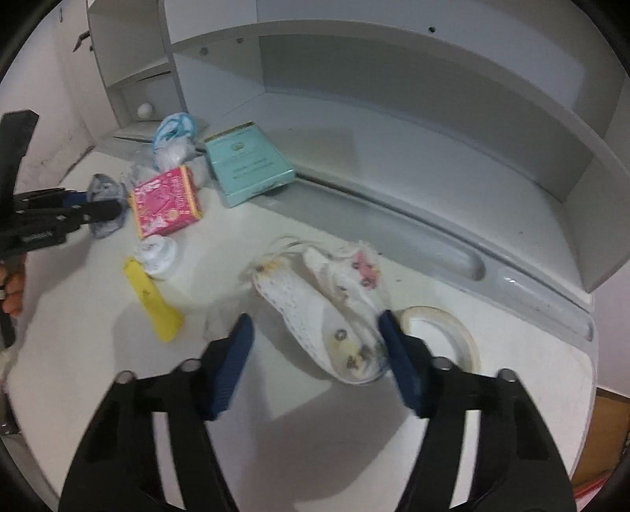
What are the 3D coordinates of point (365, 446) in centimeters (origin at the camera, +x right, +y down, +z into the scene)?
(2.7, 9.6, 10.0)

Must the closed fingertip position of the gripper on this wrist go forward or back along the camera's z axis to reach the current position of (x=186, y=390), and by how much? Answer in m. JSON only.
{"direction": "back", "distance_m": 0.066}

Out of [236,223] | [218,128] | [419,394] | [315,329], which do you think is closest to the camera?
[419,394]

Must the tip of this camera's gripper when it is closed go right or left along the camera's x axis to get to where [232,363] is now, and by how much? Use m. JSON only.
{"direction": "left", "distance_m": 0.034}

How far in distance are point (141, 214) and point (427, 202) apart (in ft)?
0.705

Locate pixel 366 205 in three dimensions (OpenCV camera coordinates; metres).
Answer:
(0.039, -0.045, 0.177)

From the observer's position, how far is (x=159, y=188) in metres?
0.136

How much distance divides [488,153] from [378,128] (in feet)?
0.507

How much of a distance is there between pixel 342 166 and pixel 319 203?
0.047 m

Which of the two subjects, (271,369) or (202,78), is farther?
(202,78)

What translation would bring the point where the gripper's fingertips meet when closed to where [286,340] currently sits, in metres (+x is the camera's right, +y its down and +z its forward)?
(-0.016, 0.005, -0.001)

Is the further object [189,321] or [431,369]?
[189,321]

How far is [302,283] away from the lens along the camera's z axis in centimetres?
12.2

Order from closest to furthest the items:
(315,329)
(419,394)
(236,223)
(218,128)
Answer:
1. (419,394)
2. (315,329)
3. (236,223)
4. (218,128)

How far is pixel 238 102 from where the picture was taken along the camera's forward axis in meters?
0.255

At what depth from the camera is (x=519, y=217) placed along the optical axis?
0.593ft

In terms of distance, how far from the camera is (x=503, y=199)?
7.49 inches

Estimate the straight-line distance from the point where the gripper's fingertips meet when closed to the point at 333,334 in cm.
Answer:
2.1

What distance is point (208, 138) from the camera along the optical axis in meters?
0.192

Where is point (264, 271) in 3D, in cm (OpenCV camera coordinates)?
(-2.6, 0.4, 12.5)

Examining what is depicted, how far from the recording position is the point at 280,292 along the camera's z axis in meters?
0.119

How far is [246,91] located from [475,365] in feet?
1.222

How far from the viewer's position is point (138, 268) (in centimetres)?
13.2

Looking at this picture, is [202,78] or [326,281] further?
[202,78]

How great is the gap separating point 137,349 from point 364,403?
0.144m

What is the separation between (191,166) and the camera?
0.511 ft

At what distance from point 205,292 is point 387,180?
162 mm
